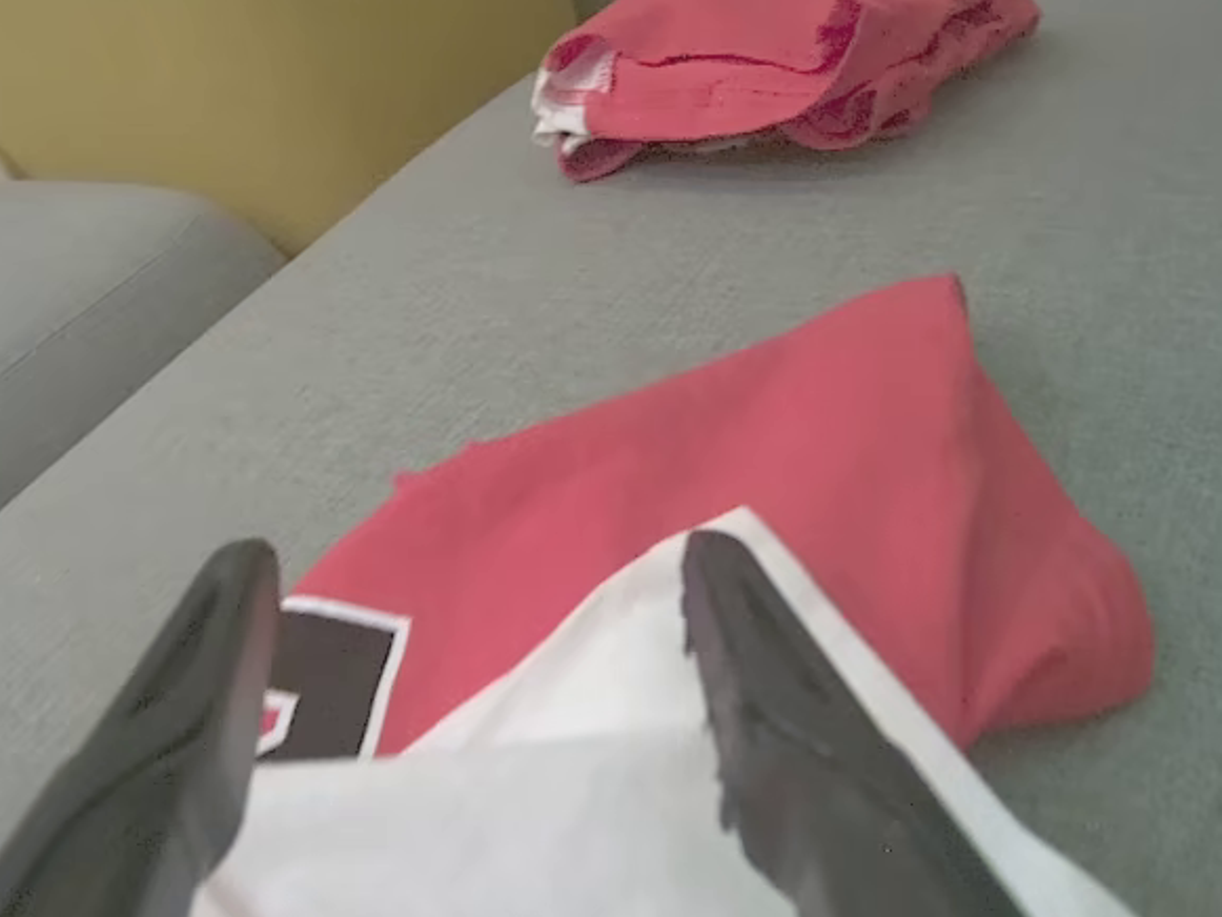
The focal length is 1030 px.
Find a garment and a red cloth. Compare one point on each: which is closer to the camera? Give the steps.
Garment: at (739, 51), depth ≈ 35.8 cm
Red cloth: at (842, 430), depth ≈ 20.7 cm
Compare the depths: 20.7 < 35.8
Answer: red cloth
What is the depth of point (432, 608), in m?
0.19
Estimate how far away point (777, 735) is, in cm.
8.0
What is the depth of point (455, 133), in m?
0.54
